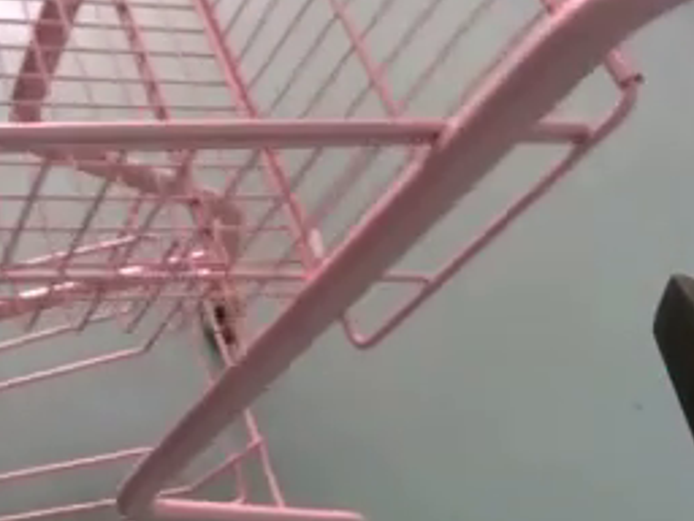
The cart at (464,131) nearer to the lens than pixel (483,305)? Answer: yes
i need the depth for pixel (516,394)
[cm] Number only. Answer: 129.1
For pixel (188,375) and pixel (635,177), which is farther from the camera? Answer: pixel (635,177)
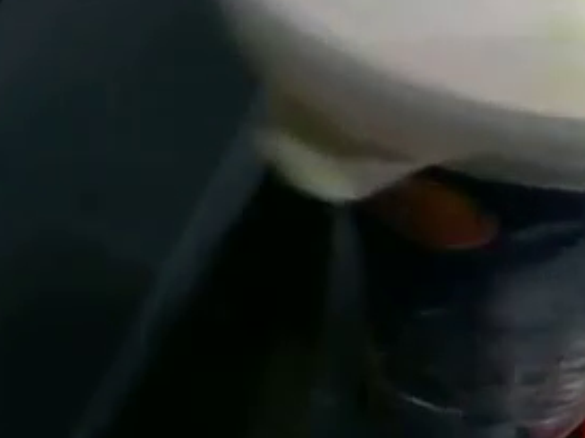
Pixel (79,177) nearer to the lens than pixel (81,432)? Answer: no
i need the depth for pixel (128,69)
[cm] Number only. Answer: 32.8
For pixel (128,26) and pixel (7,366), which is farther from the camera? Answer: pixel (128,26)
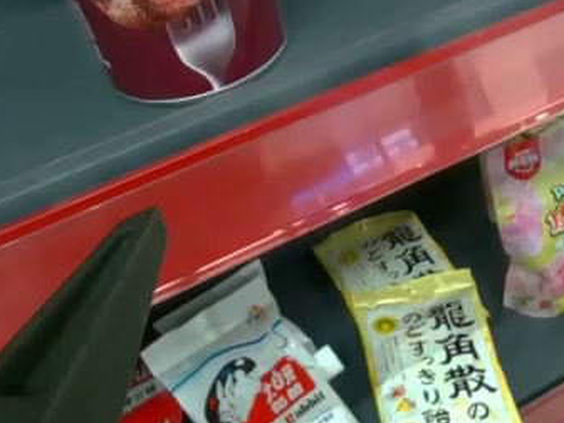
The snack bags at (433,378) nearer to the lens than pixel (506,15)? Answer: no
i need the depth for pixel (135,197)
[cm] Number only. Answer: 17.0
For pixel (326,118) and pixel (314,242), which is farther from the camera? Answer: pixel (314,242)
